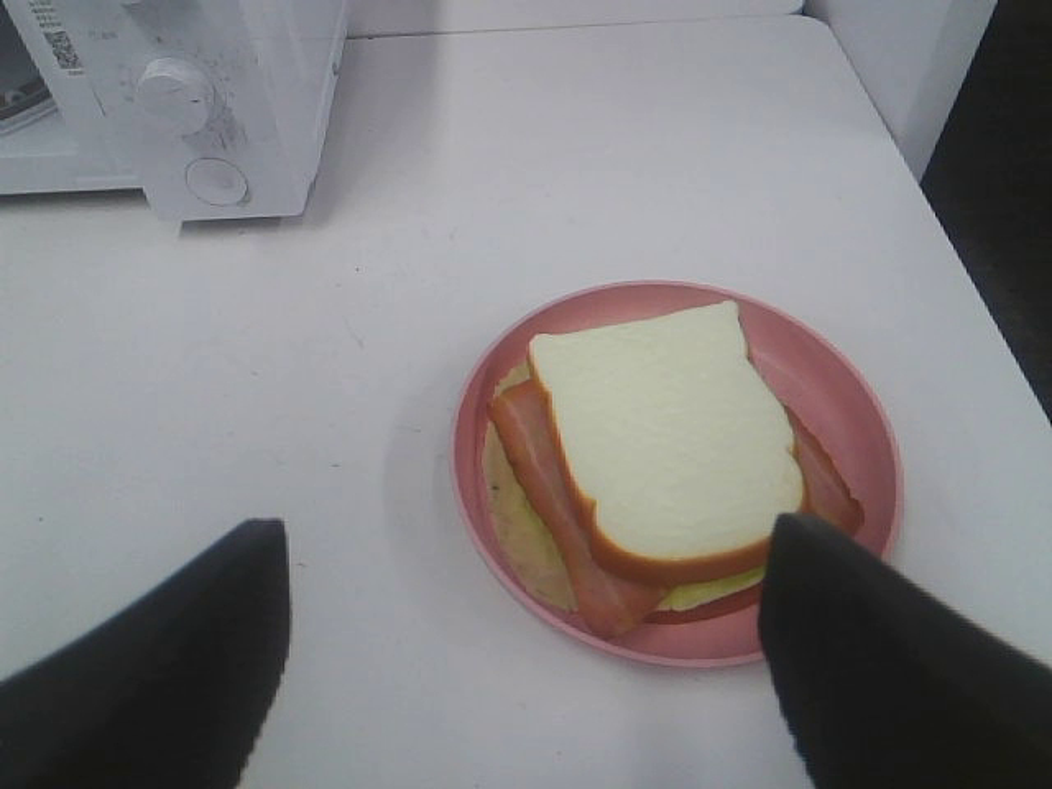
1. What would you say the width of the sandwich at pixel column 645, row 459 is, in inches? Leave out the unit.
5.6
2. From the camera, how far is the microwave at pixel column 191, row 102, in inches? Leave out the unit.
17.3
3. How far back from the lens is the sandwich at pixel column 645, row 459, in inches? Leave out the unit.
14.0
